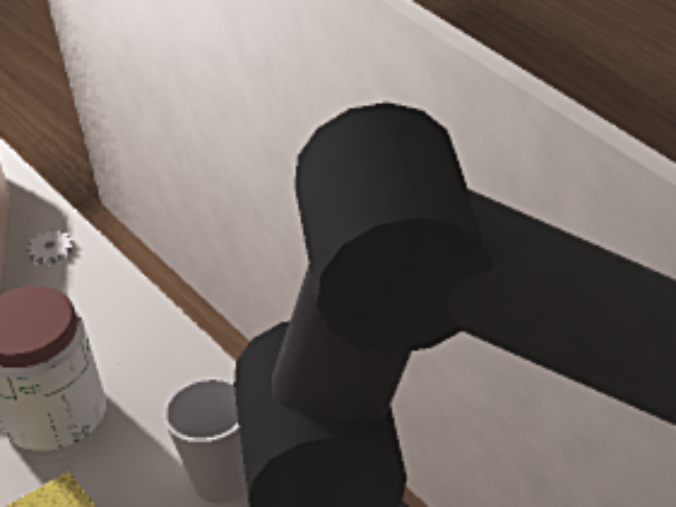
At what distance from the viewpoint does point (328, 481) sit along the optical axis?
37.81 inches

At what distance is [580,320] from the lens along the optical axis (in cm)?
86.2

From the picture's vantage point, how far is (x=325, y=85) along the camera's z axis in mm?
1655

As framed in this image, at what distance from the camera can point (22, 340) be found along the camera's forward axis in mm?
1180

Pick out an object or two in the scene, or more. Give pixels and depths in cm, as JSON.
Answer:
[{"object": "cup", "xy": [208, 455], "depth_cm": 113.2}]
